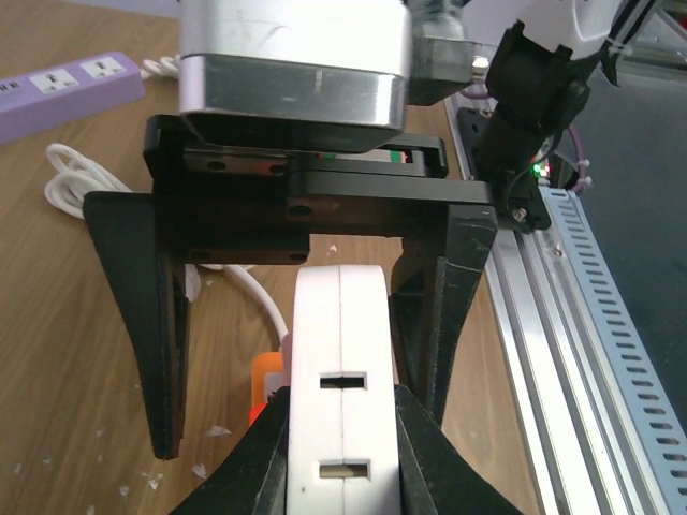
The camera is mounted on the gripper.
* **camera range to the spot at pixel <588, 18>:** 32.6 cm.
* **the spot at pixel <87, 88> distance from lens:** 42.0 cm.
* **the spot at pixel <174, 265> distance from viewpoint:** 13.5 cm.
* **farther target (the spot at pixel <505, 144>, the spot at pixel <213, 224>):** The spot at pixel <505, 144>.
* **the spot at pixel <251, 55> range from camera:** 6.9 cm.
